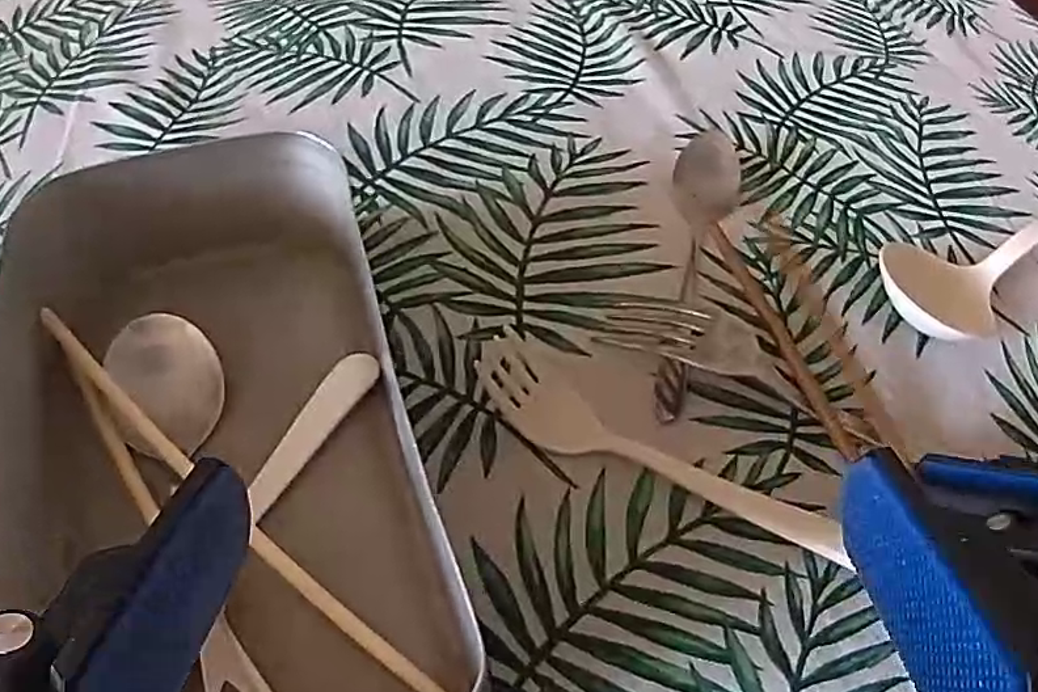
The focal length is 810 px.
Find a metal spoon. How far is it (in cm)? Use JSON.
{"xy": [705, 171], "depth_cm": 33.3}
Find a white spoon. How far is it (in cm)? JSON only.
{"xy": [945, 300], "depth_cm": 28.3}
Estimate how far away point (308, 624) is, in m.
0.199
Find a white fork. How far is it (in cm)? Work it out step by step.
Pixel: (517, 371)
Opposite edges: (479, 363), (782, 539)
Apparent span = sqrt((782 - 479)^2 + (539 - 363)^2) = 350 px
True span ≈ 11.5 cm
Depth = focal length * true span / apparent span = 810 * 11.5 / 350 = 26.6 cm
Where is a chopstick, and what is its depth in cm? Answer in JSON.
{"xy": [87, 366], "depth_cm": 23.3}
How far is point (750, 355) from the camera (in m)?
0.281
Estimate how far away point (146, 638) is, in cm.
7.7
